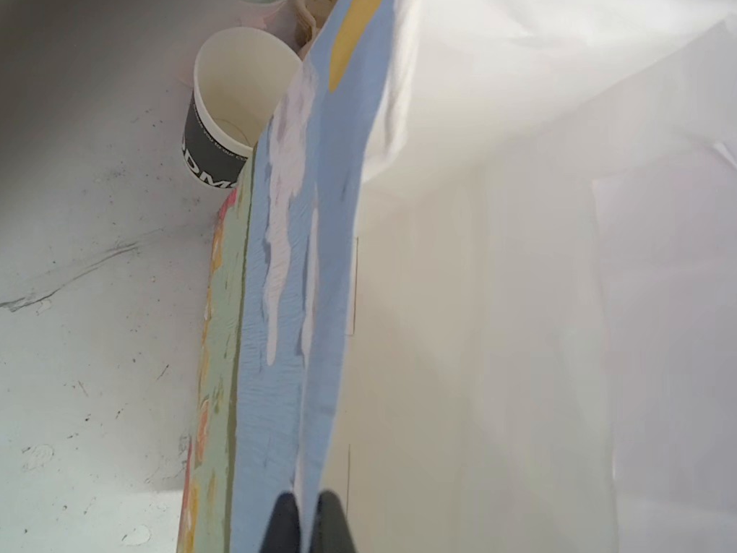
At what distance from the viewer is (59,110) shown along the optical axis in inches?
13.68

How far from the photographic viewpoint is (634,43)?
0.483 feet

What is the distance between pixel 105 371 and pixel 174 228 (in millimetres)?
115

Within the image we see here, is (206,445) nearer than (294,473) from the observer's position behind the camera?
No

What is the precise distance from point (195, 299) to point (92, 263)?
81mm

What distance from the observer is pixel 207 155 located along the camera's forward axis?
34.6cm

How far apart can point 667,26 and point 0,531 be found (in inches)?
16.13

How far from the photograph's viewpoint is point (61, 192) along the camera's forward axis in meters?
0.34

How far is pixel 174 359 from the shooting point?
0.37 metres

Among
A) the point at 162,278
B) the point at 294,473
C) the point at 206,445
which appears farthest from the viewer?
the point at 162,278

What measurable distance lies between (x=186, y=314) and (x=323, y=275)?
1.020 feet

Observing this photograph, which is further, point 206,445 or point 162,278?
point 162,278

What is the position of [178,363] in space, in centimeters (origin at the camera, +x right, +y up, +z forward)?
(-14.9, -6.2, 36.6)

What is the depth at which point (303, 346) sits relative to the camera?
4.09 inches

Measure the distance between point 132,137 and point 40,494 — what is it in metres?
0.25

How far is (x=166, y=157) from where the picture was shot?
1.272ft

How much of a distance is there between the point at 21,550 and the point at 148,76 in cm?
33.9

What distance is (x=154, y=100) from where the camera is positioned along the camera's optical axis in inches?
15.35

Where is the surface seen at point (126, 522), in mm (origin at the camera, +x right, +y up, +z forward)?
(-169, -159, 330)

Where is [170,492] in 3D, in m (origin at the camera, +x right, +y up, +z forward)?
(-0.146, -0.146, 0.349)

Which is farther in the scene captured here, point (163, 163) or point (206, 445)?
point (163, 163)

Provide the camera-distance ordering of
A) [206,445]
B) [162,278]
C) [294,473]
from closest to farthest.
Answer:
[294,473], [206,445], [162,278]

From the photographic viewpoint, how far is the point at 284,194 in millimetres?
130
